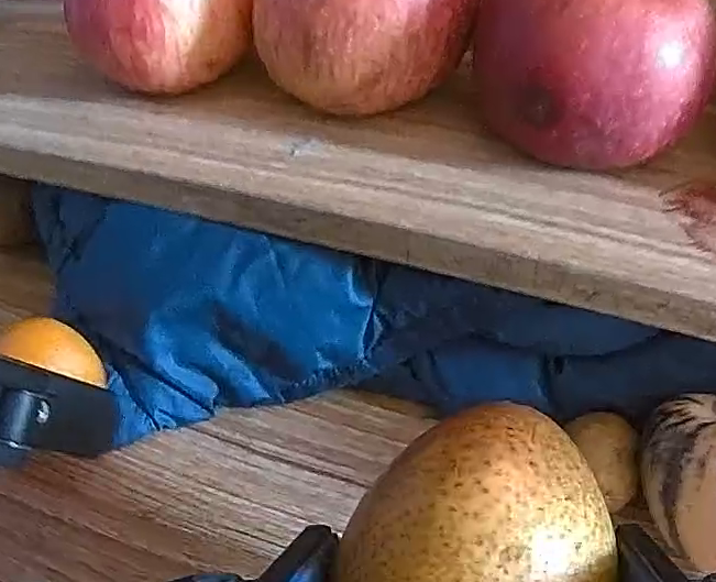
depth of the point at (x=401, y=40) 21.3 cm
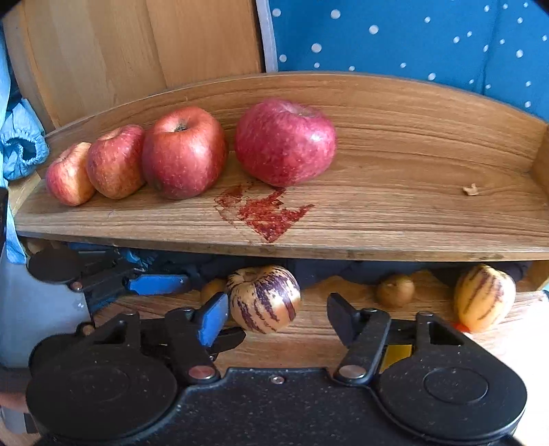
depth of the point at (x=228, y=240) 15.7 cm
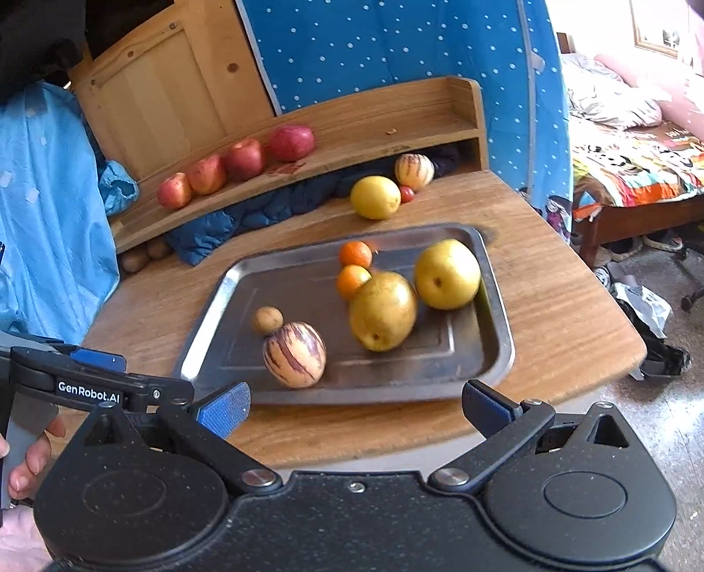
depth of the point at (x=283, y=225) 46.4 cm
